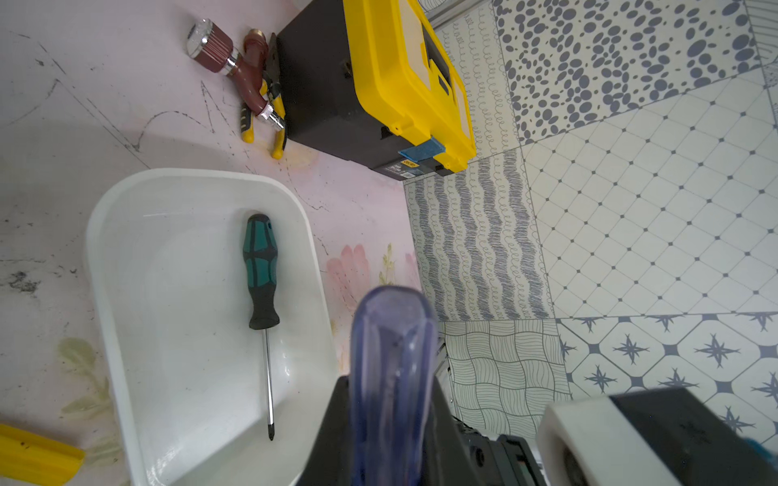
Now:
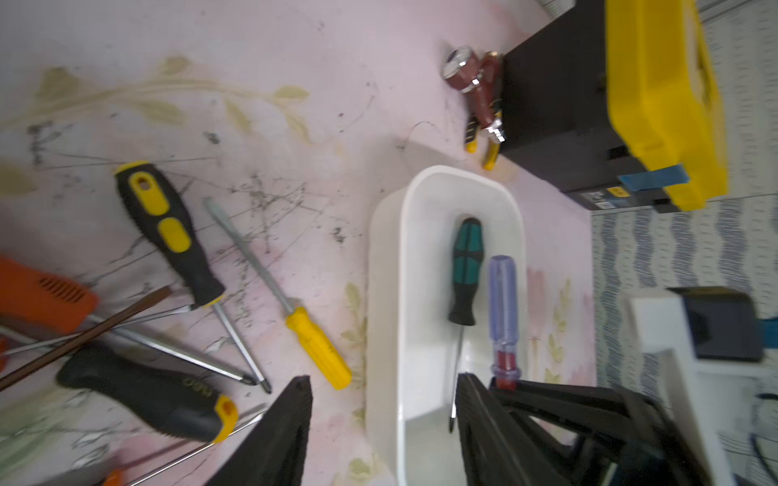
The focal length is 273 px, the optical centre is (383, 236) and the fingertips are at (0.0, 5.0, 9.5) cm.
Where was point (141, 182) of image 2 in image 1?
out of view
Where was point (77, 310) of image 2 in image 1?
out of view
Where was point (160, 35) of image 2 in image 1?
out of view
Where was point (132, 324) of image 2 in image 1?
out of view
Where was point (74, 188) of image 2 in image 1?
out of view
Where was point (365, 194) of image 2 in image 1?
[69, 216]
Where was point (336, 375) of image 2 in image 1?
[45, 470]
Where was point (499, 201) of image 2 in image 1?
[275, 192]
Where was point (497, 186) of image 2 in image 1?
[262, 179]
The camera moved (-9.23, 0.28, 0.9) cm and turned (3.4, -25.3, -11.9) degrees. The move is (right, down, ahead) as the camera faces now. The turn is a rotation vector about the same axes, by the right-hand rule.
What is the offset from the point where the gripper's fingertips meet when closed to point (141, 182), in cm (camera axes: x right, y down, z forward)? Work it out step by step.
Match in image 1: out of view, so can't triangulate
Depth by eye ≈ 14.6 cm
Right of the camera ≈ -13.0 cm
Down from the camera ≈ -2.7 cm
Offset = (right, down, depth) − fingertips = (-13.0, -2.7, 14.6) − (0.0, 5.0, 9.5) = (-13.0, -7.7, 5.1) cm
If I closed now, would that point be between the fingertips? no
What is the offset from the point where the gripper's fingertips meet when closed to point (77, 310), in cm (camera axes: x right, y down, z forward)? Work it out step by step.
Match in image 1: out of view, so can't triangulate
Depth by eye ≈ 13.4 cm
Right of the camera ≈ -15.1 cm
Down from the camera ≈ 3.4 cm
Offset = (right, down, depth) − fingertips = (-15.1, 3.4, 13.4) − (0.0, 5.0, 9.5) = (-15.1, -1.6, 3.9) cm
If I closed now, would that point be between the fingertips? no
